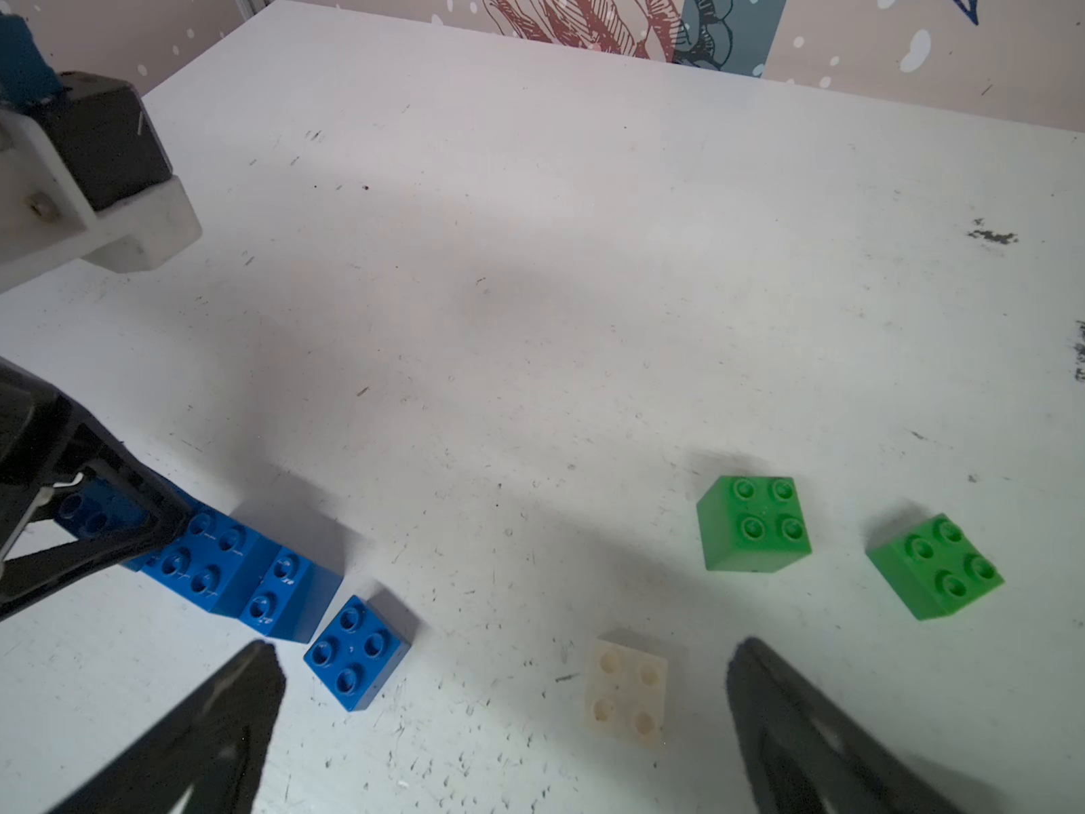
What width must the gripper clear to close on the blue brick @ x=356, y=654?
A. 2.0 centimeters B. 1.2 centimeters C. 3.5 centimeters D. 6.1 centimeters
C
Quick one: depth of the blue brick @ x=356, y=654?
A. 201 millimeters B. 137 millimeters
A
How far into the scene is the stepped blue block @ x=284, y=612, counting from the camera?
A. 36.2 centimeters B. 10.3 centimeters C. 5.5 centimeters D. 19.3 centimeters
D
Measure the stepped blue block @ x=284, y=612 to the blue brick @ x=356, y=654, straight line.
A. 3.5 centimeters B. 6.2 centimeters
A
